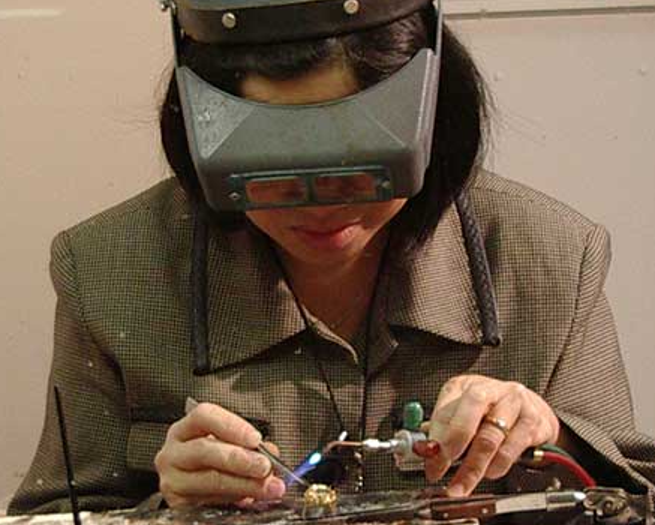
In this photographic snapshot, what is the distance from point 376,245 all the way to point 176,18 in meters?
0.52

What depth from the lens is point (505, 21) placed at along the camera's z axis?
2518mm

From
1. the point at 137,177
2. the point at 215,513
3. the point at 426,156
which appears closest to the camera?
the point at 426,156

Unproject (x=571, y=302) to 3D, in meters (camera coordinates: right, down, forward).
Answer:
(0.25, 0.04, 1.74)

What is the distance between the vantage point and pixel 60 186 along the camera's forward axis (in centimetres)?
241

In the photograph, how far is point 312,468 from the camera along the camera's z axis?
1.47m

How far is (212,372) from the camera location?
169 cm

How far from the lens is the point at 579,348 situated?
174cm

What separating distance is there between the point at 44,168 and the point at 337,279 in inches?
31.4

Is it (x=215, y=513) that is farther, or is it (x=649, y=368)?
(x=649, y=368)

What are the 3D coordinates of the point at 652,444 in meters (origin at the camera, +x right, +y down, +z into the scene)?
(0.33, 0.18, 1.67)

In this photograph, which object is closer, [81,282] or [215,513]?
[215,513]

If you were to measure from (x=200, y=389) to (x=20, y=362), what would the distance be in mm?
879

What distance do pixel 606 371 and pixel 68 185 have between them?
0.97 meters

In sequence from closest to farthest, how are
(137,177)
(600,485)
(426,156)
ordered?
(426,156), (600,485), (137,177)

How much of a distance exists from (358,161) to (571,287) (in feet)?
2.32

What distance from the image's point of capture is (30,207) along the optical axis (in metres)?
2.42

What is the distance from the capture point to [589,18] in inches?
99.0

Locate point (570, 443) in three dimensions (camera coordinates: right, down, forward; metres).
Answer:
(0.24, 0.18, 1.63)

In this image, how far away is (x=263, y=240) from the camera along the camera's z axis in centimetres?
171

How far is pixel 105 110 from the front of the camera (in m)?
2.37

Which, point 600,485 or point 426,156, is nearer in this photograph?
point 426,156

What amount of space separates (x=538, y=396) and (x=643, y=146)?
109 centimetres
